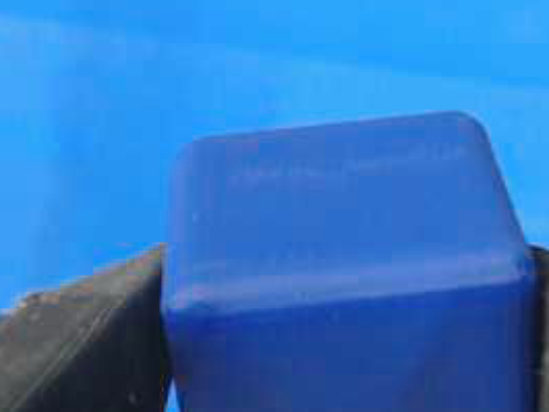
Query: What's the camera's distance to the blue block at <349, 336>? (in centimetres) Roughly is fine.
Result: 13 cm
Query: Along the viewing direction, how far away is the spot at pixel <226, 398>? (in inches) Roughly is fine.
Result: 5 in
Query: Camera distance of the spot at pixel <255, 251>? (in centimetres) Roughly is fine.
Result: 13 cm
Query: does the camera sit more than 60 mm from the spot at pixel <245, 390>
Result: Yes
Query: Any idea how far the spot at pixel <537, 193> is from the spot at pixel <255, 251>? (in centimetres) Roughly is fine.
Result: 38 cm
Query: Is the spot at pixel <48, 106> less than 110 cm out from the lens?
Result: Yes
